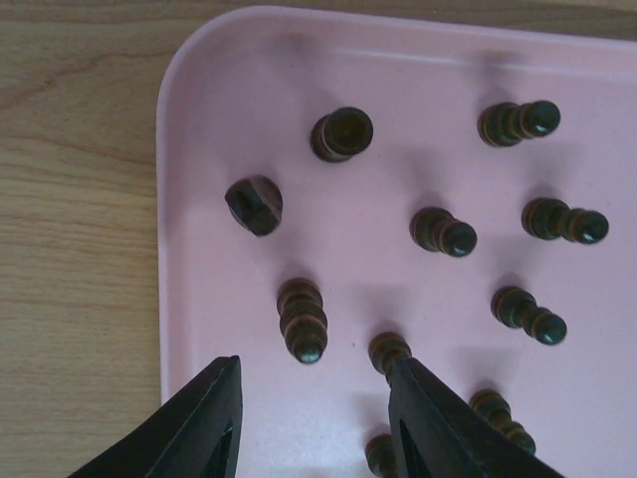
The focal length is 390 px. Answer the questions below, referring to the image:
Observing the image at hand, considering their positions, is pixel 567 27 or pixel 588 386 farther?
pixel 588 386

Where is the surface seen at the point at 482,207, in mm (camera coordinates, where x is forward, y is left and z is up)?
(143, -62, 12)

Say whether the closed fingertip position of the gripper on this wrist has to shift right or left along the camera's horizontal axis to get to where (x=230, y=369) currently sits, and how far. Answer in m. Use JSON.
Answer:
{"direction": "left", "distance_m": 0.019}

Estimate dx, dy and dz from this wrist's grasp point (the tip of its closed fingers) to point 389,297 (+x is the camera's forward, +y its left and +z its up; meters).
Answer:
(0.051, -0.027, 0.013)

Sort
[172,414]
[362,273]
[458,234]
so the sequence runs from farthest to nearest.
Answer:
[362,273] → [458,234] → [172,414]

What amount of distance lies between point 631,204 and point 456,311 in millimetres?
79

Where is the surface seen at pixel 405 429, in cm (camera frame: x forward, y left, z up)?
(8.1, -1.9, -4.0)

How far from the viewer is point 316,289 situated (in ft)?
0.468

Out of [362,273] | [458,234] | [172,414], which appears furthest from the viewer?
[362,273]

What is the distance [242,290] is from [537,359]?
12.2cm

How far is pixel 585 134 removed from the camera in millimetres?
142

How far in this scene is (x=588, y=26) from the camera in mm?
138

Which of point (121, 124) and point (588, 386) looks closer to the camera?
point (121, 124)

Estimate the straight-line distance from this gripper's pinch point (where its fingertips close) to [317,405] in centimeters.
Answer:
6.4

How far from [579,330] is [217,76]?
16.9cm

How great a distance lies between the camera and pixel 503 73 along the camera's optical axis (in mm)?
134

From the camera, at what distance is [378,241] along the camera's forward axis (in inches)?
5.60

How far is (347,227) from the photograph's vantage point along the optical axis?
0.140m

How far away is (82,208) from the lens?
0.438ft

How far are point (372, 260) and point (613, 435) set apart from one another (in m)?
0.135

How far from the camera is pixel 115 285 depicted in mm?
139

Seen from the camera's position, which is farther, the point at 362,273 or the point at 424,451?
the point at 362,273

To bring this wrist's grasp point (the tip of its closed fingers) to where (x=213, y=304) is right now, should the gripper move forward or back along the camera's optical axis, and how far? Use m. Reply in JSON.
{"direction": "forward", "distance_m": 0.046}

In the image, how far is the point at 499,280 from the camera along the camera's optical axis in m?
0.149

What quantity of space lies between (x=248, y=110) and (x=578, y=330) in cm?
15.4

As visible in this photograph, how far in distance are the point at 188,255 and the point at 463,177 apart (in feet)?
0.335

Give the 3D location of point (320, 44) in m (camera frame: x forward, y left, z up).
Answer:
(0.126, -0.002, 0.064)
